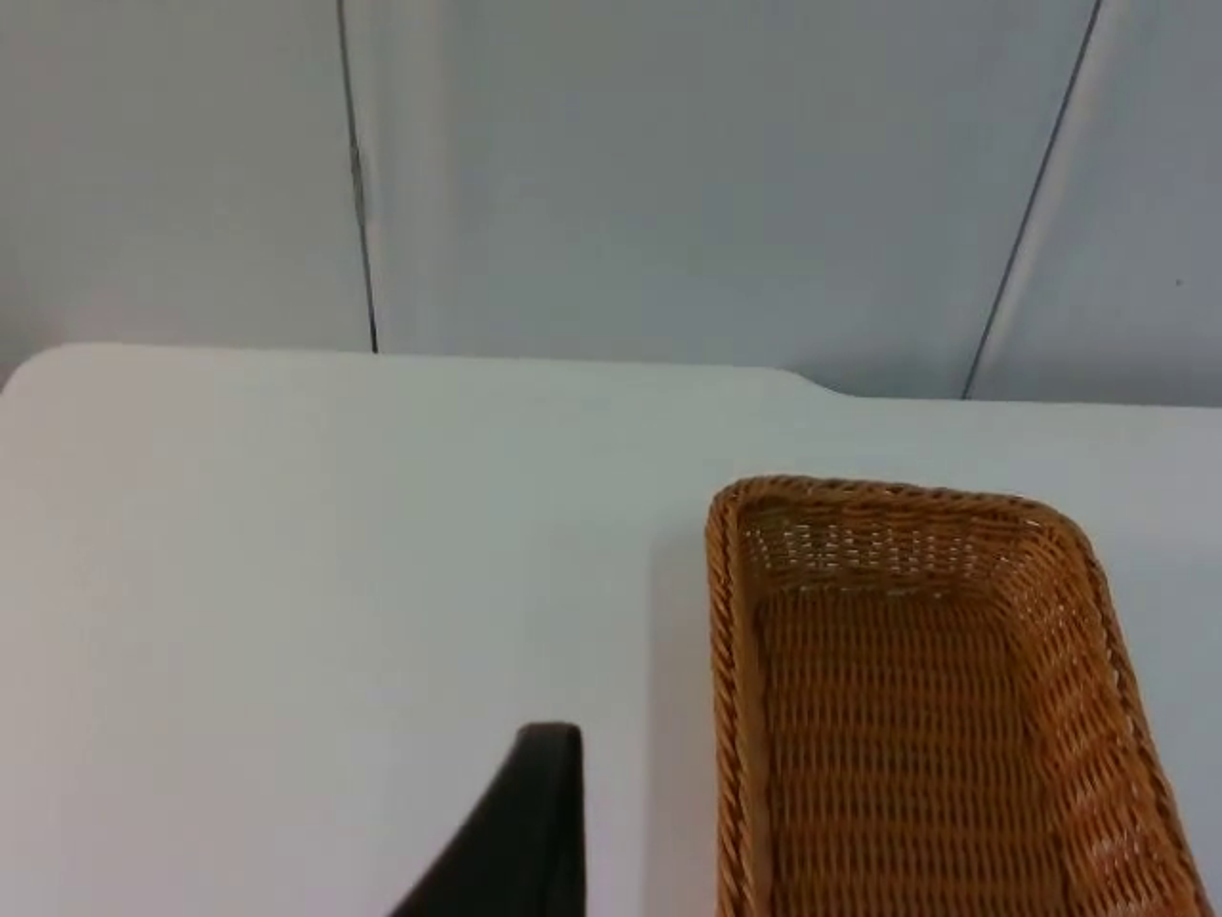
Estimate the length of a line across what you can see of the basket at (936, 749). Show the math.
True size ≈ 18.8 cm
Edges: (715, 697), (1137, 697)
Size in pixels = 1137 − 715 = 422 px
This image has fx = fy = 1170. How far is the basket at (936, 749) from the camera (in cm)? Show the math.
Distance = focal length × true size / size in pixels = 1170 × 18.8 / 422 = 52.1 cm
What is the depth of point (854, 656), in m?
0.590
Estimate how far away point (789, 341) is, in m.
0.777
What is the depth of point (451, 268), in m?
0.726
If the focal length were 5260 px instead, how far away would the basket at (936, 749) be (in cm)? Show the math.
Distance = focal length × true size / size in pixels = 5260 × 18.8 / 422 = 234.3 cm
